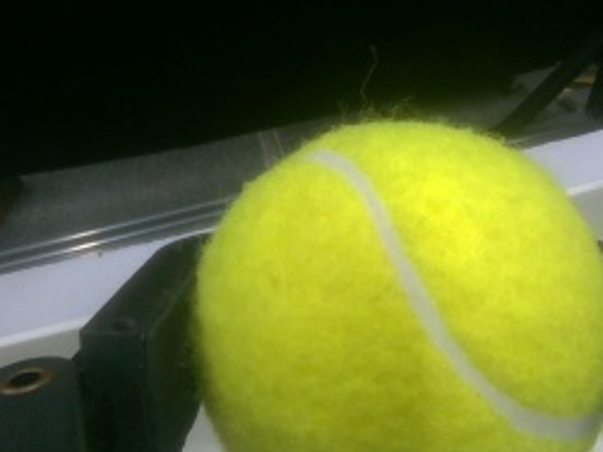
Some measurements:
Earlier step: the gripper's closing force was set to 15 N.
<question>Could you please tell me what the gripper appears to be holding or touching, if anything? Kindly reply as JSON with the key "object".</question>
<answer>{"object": "tennis ball"}</answer>
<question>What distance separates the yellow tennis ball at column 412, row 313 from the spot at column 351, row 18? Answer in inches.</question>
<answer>Measured in 3D, the distance from the yellow tennis ball at column 412, row 313 to the spot at column 351, row 18 is 41.6 in.</answer>
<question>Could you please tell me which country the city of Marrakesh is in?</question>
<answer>Morocco</answer>
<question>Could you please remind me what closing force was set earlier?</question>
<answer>The closing force was set to 15 N.</answer>
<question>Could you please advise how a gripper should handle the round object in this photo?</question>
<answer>Please grip it around its middle with gentle, even pressure, as it is round and could roll away.</answer>
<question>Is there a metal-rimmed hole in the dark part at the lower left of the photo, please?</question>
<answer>Yes, there is a hole with a brass-coloured rim in the dark part at the lower left.</answer>
